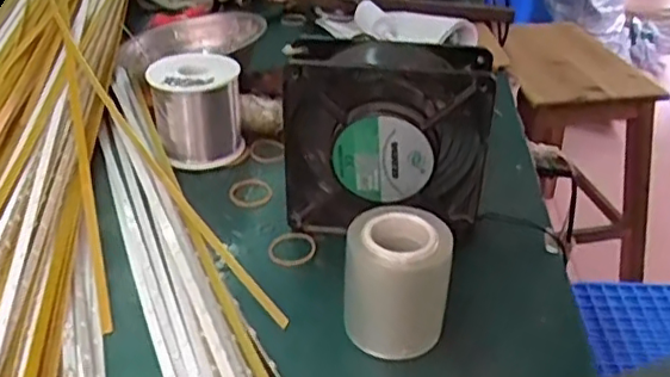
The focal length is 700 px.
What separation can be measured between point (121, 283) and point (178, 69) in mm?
172

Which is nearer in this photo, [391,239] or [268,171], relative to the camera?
[391,239]

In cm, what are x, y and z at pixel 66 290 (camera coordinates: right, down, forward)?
(-14.8, 5.6, 38.7)

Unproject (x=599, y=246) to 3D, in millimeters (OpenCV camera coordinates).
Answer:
(563, 123, 1496)

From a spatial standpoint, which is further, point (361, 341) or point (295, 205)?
point (295, 205)

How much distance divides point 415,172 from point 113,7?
0.408m

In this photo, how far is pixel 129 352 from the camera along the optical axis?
0.371 meters

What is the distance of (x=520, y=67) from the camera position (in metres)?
1.289

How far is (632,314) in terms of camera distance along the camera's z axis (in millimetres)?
1089

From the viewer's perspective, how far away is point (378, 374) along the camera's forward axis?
0.368 meters

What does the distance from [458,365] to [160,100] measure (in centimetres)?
27.7

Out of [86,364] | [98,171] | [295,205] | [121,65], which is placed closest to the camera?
[86,364]

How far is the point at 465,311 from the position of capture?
39.7cm

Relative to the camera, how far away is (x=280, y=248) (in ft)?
1.468

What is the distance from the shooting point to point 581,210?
1490 millimetres

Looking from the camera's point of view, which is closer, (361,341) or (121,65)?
(361,341)

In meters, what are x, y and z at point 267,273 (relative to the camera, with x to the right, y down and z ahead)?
(-0.040, 0.051, 0.420)

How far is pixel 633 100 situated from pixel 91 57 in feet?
3.302

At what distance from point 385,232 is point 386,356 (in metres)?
0.066

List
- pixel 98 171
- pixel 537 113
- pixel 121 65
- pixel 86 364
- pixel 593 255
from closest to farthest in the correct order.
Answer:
pixel 86 364
pixel 98 171
pixel 121 65
pixel 537 113
pixel 593 255

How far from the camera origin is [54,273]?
0.391 metres

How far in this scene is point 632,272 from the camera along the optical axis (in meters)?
1.569
